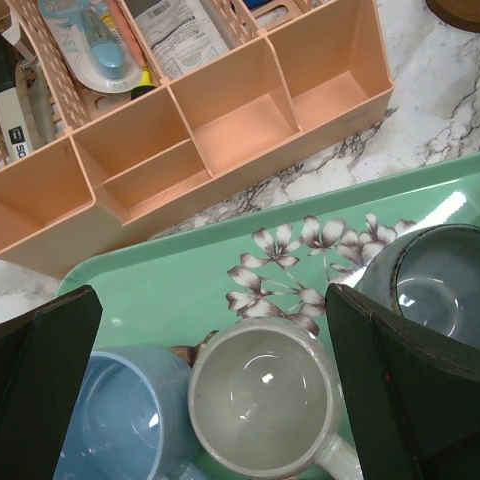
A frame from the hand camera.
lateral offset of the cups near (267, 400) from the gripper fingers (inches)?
right: 1.3 inches
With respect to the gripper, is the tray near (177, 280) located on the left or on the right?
left
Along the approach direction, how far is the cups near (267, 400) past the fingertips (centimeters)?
~1.4 centimeters
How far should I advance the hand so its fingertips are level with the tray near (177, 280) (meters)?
~0.106 meters
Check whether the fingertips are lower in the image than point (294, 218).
yes
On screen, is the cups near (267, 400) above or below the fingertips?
below
